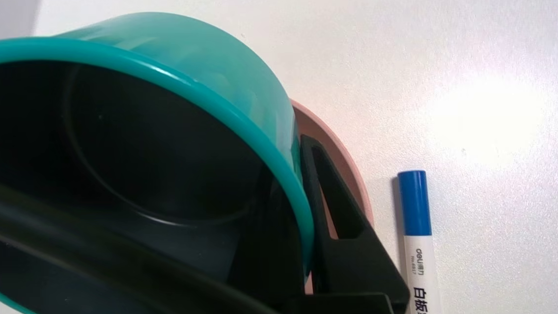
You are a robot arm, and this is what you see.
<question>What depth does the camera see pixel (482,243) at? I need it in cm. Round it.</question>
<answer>19</answer>
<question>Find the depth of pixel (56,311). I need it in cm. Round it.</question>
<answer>8</answer>
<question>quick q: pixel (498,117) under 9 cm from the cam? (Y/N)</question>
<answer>N.</answer>
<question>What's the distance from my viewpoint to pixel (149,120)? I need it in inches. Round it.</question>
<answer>4</answer>
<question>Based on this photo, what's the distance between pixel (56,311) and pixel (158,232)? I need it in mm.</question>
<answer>38</answer>
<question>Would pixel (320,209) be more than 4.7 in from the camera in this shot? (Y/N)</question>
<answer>N.</answer>
